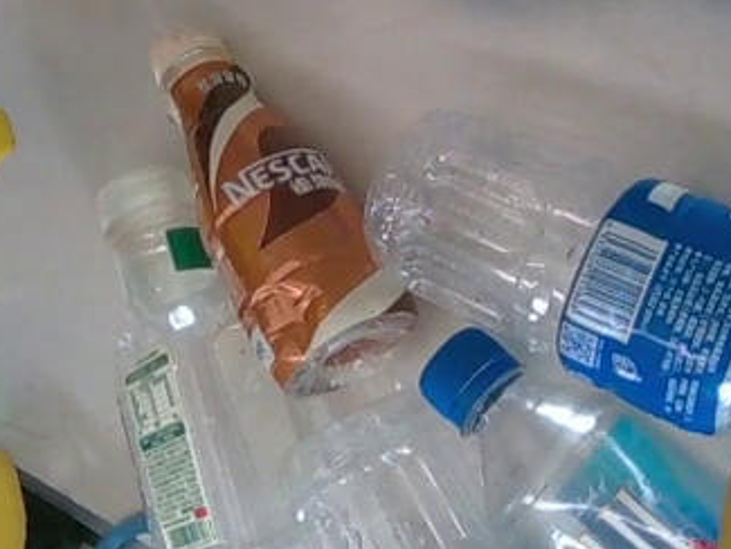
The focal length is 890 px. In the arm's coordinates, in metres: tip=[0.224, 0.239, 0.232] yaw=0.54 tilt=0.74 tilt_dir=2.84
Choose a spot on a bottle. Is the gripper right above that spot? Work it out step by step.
Bottle: at (671, 298)
Going straight down, the gripper lands at: (684, 341)
Error right in the image ≈ -0.003 m
Error up in the image ≈ 0.011 m
Image right, in the arm's axes = (cos(yaw), sin(yaw)) = (cos(0.54), sin(0.54)) = (0.858, 0.514)
Image up, in the arm's axes = (-sin(yaw), cos(yaw)) = (-0.514, 0.858)
Move = error right × image right + error up × image up = -0.003 × (0.858, 0.514) + 0.011 × (-0.514, 0.858) = (-0.008, 0.008) m
Target = tip + move = (0.224, 0.239) + (-0.008, 0.008) = (0.216, 0.247) m
Length of the move = √((-0.008)² + 0.008²) = 0.011 m
Lined up (within 0.02 m)? 0.011 < 0.02, so yes
